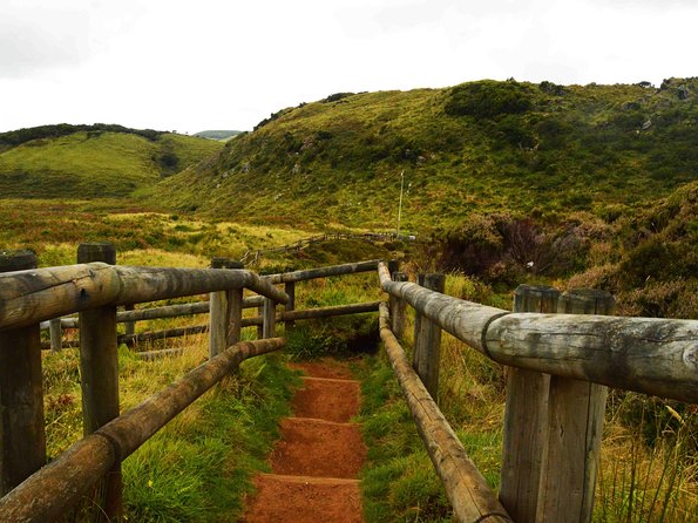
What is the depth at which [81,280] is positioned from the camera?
183 cm

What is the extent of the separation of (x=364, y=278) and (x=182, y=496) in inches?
449

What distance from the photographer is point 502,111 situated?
54.2 m

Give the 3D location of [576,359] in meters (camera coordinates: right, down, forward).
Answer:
(0.58, 0.25, 1.28)

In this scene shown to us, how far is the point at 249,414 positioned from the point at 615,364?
3.69 meters

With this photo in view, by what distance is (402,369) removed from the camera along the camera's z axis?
4.10m

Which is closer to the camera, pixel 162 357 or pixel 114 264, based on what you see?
pixel 114 264

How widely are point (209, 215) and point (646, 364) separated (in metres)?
56.3

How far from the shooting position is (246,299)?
6.78 m

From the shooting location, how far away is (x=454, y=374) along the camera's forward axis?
4.82 m

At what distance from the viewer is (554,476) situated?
153 centimetres

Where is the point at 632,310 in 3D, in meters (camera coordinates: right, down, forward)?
(3.41, 0.59, 6.03)

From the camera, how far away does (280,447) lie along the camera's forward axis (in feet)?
14.0

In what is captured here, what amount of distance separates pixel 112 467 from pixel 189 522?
0.80 metres

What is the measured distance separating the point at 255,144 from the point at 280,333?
6995cm

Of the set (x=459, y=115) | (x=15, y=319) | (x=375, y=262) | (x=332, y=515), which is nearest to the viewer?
(x=15, y=319)

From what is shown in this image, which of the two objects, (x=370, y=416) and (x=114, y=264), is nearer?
(x=114, y=264)

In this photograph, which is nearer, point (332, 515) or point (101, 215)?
point (332, 515)

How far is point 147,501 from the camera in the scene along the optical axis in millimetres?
2537

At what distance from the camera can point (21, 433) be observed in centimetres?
174

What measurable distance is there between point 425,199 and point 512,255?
104 ft

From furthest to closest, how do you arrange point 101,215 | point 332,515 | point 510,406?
1. point 101,215
2. point 332,515
3. point 510,406

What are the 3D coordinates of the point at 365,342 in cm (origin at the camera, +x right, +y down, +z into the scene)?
(26, 129, 784)
